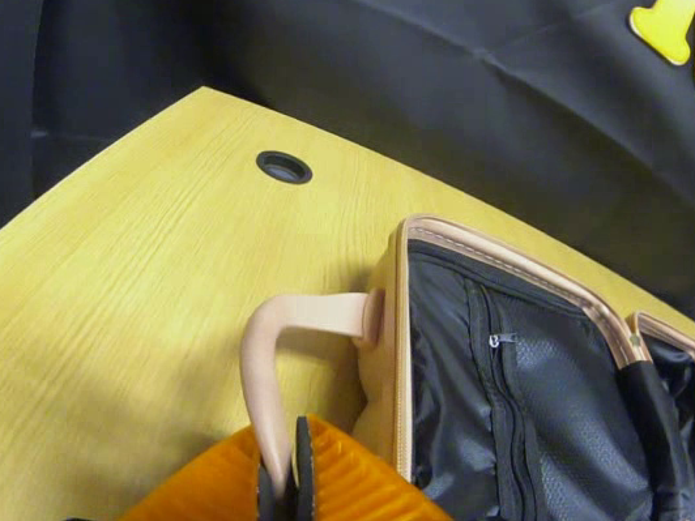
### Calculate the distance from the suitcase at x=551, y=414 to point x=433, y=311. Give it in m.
0.094 m.

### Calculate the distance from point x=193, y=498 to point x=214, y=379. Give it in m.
0.089 m.

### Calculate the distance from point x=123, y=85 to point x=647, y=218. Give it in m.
0.751 m.

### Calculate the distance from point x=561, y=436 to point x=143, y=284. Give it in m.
0.233 m.

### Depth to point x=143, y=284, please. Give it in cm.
18.6 cm.

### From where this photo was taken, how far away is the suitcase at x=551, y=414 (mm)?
188 mm.

